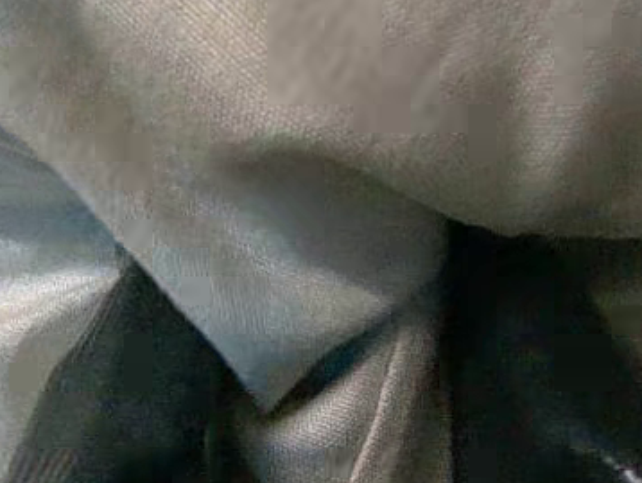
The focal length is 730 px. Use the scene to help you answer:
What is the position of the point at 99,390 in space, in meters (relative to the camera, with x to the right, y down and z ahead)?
(-0.019, 0.012, 0.061)

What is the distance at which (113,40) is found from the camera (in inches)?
2.10

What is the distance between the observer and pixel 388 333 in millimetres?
73

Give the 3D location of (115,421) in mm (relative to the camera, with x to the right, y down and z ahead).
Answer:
(-17, 15, 60)

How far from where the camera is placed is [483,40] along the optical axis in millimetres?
55

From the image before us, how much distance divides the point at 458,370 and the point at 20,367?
0.054m

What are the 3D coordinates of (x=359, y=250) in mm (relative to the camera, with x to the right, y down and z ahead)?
(3, 1, 67)

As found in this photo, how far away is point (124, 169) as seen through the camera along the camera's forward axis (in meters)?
0.059

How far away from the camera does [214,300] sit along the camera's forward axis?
2.64 inches

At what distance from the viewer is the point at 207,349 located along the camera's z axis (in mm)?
69

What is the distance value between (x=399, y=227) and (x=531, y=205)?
0.012 m

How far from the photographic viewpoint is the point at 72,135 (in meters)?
0.058

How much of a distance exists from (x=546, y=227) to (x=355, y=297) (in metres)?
0.019

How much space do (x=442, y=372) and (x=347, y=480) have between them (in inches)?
0.57

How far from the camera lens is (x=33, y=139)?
0.060 meters

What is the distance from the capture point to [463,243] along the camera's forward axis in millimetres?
76

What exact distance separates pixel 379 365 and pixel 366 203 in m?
0.018
